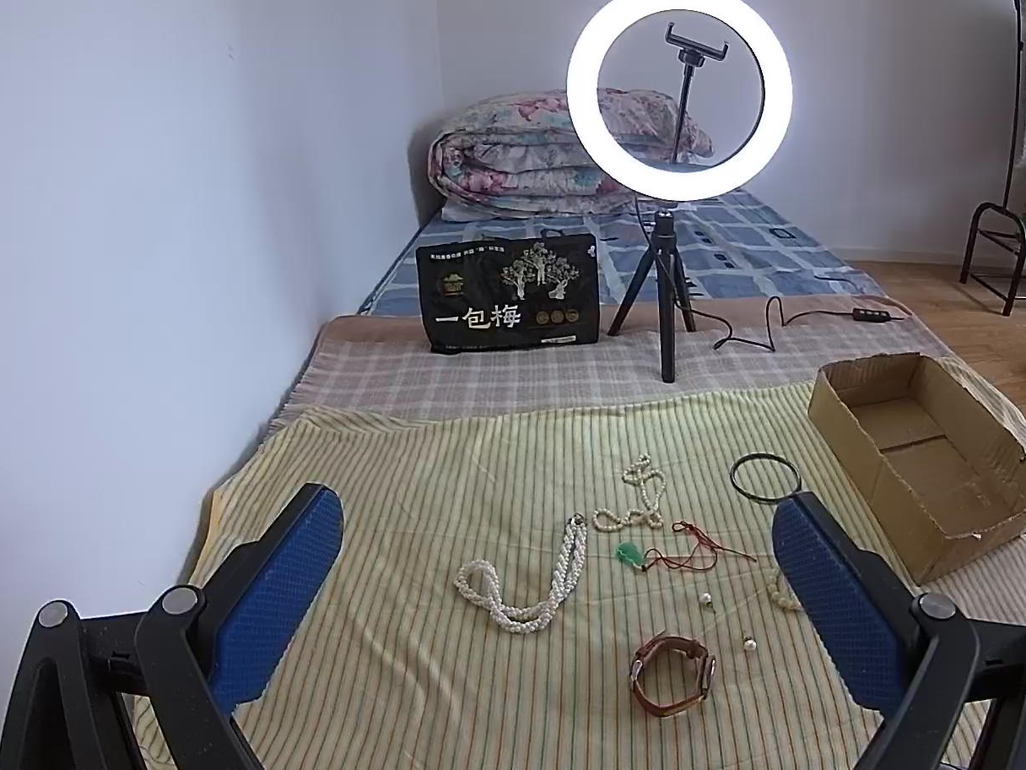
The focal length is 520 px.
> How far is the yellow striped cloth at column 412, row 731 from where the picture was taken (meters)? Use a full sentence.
In this image, the depth of the yellow striped cloth at column 412, row 731 is roughly 0.26 m.
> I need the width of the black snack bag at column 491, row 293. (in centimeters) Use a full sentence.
The breadth of the black snack bag at column 491, row 293 is about 14 cm.
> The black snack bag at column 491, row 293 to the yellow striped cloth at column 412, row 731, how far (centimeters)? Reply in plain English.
Straight-line distance, the black snack bag at column 491, row 293 to the yellow striped cloth at column 412, row 731: 52 cm.
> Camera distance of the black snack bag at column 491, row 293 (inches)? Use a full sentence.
The camera sees the black snack bag at column 491, row 293 at a depth of 26 in.
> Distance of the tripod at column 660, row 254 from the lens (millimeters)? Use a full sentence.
The range from the camera to the tripod at column 660, row 254 is 619 mm.
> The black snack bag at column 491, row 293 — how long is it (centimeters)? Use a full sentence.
A ruler laid along the black snack bag at column 491, row 293 would read about 23 cm.
